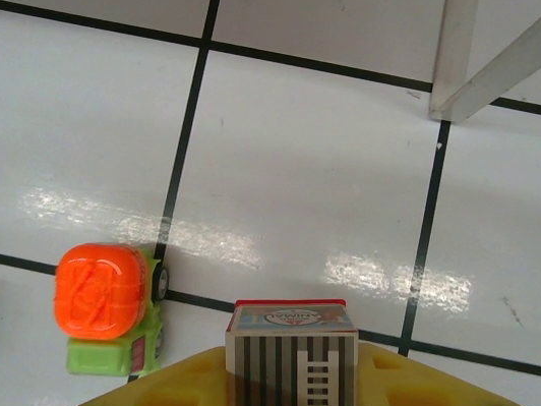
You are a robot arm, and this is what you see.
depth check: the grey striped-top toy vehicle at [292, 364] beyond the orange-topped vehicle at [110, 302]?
No.
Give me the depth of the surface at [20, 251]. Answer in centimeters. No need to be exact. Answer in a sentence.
The range from the camera to the surface at [20, 251] is 16 centimeters.
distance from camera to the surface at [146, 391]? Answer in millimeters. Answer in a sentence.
The surface at [146, 391] appears at a camera distance of 69 millimeters.
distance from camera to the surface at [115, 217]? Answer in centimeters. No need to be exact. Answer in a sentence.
From where the picture was taken, the surface at [115, 217] is about 16 centimeters away.
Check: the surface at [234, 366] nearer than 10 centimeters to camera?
Yes.
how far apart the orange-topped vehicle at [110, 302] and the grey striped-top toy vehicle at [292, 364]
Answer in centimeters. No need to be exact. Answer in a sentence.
The actual distance between the orange-topped vehicle at [110, 302] and the grey striped-top toy vehicle at [292, 364] is close to 7 centimeters.
